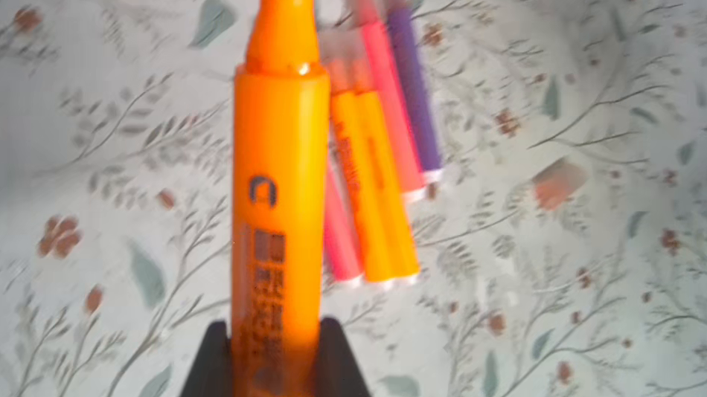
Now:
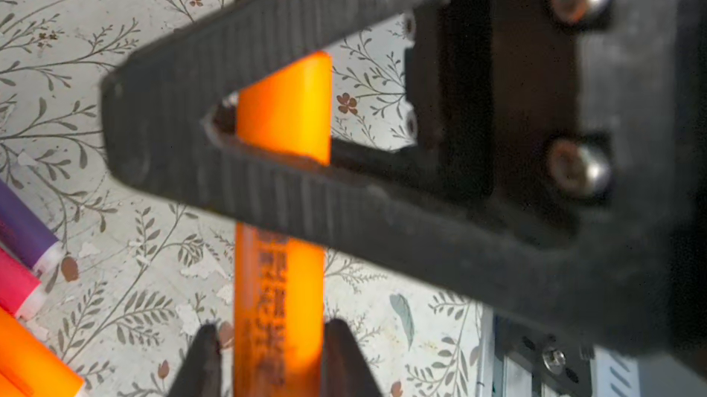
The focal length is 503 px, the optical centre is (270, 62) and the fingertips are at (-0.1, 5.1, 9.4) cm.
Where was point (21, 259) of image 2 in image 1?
[420, 163]
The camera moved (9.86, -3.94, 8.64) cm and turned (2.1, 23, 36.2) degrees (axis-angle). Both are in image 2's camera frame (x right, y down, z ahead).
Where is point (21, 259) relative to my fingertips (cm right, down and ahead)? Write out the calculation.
In image 1: (420, 163)
Lens distortion: small
Corrected for the turn = (420, 163) rotated by (-2.1, -23, -36.2) degrees = (261, 133)
Parallax in x = 261 - 21 = 240 px
Pixels from centre = 261 - 270 = -9 px
Depth = (focal length * move right - pixels from centre * move ahead) / parallax = (503 * 9.86 - (-9) * 8.64) / 240 = (4959.58 - (-77.76)) / 240 = 5037.34 / 240 = 21.0 cm
Right of the camera ≈ -10.4 cm
Down from the camera ≈ 7.7 cm
From the fingertips = (right, down, depth) - fingertips = (-10.4, 7.7, 21.0) - (-0.1, 5.1, 9.4) = (-10.3, 2.6, 11.6) cm
Would the fingertips close on that exact spot? no
